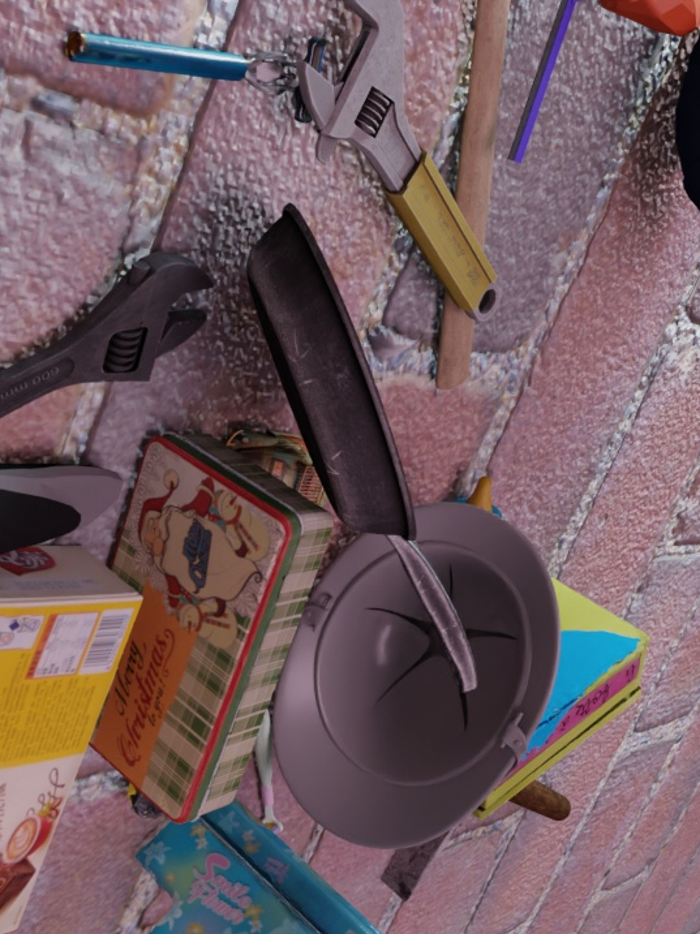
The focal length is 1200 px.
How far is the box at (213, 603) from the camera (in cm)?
68.7
